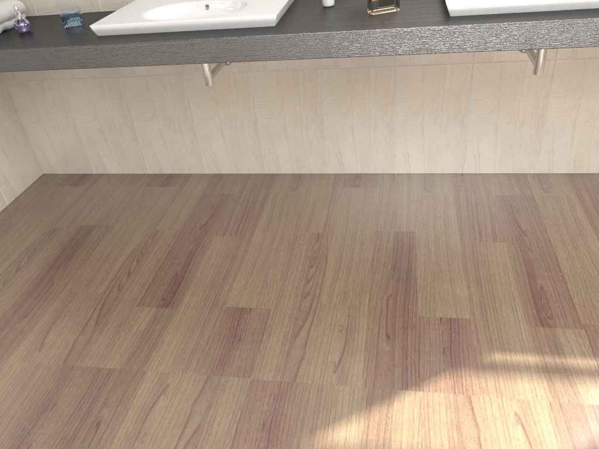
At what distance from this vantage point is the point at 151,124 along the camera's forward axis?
2460mm

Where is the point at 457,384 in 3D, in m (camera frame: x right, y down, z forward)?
(0.44, 0.44, 1.43)

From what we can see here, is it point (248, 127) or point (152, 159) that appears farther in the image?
point (152, 159)

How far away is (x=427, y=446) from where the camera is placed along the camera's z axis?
129 cm

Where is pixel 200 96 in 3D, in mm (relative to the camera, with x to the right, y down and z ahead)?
(-442, -575, 2335)

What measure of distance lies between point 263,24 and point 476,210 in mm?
1096

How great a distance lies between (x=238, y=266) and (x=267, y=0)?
970mm

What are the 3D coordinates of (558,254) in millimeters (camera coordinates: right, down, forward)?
(909, 106, 1833)

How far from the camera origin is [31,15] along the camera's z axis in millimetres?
2246

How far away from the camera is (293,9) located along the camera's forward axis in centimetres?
189

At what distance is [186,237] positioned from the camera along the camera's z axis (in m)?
2.14

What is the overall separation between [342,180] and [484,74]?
0.74 m

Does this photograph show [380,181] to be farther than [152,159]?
No

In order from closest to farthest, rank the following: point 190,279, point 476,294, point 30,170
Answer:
1. point 476,294
2. point 190,279
3. point 30,170

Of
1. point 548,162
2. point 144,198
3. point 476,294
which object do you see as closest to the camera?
point 476,294

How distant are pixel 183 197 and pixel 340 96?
2.77 feet

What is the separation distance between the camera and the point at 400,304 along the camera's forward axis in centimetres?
170

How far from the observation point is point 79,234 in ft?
7.32

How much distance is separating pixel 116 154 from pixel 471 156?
66.7 inches

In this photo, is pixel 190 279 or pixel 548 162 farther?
pixel 548 162

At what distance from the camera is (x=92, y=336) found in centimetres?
172

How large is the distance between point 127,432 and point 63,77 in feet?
5.57

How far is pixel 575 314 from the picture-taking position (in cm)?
160
